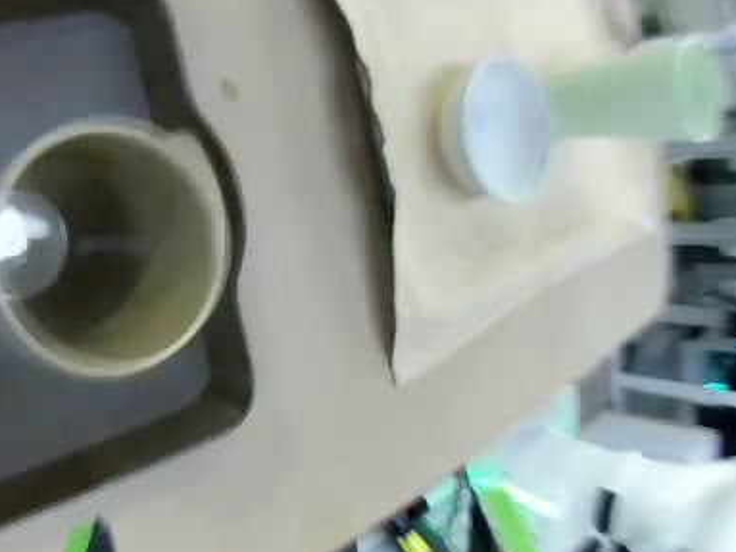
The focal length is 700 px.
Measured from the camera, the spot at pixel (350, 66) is 54 cm away.
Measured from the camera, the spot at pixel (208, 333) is 45 cm away.
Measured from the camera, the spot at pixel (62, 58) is 36 cm away.
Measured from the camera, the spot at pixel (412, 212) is 53 cm away.
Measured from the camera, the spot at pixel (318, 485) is 55 cm away.
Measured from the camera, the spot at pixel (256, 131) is 47 cm away.
